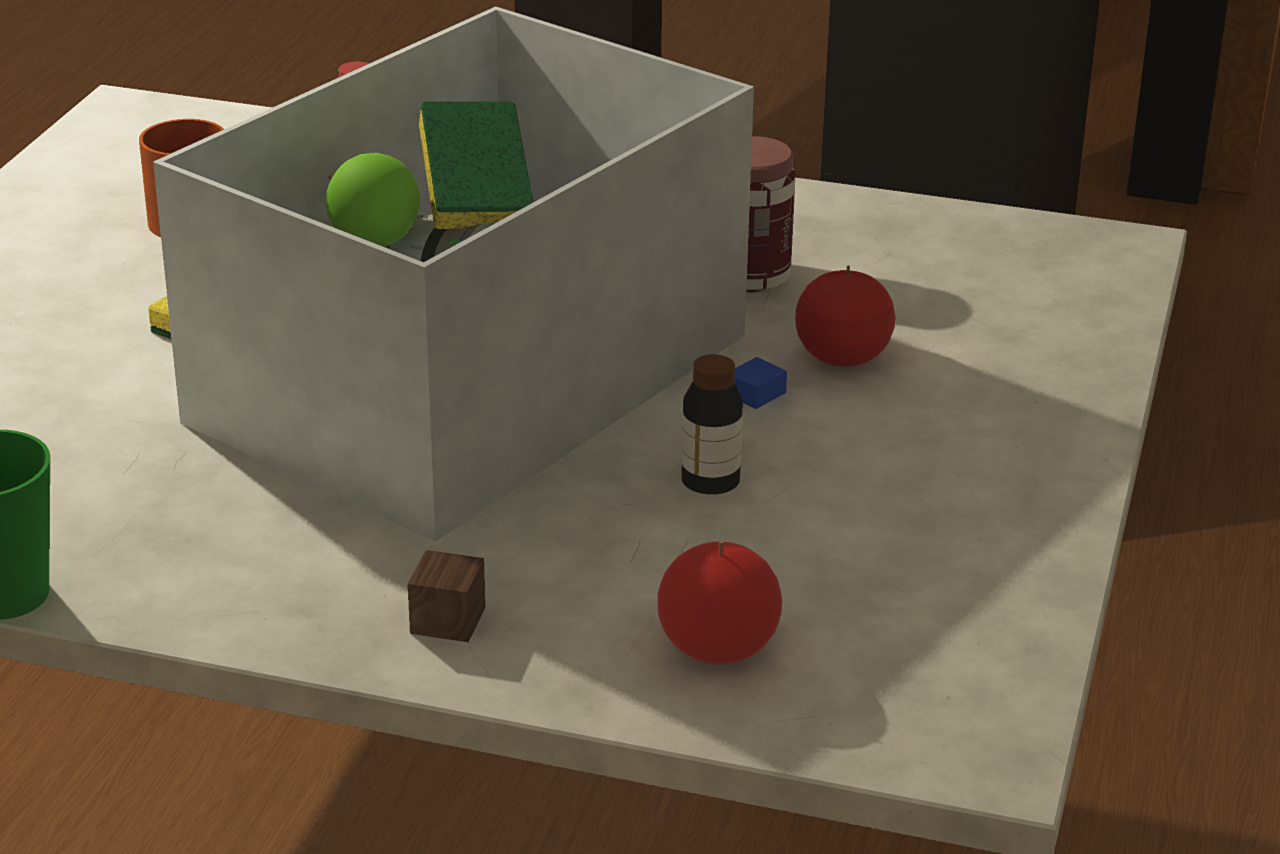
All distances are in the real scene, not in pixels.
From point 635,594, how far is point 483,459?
0.518 ft

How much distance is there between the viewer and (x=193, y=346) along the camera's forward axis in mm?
1822

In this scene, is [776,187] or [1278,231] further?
[1278,231]

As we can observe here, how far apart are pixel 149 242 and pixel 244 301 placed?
0.401m

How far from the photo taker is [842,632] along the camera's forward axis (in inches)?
65.08

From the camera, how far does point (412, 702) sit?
1584 millimetres

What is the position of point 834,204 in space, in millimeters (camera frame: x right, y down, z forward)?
(175, -200, 2206)

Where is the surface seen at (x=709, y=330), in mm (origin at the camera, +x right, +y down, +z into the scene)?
(55, -77, 1951)

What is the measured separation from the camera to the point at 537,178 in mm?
2064

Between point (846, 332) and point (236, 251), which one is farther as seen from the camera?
point (846, 332)

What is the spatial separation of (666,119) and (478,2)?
2.764 metres

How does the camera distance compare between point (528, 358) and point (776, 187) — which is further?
point (776, 187)

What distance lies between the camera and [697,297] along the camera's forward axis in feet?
6.299

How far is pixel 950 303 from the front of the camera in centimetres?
205.0

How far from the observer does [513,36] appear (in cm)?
201.3

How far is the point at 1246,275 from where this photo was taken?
3.725 meters

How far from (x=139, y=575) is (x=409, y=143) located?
46.2 centimetres
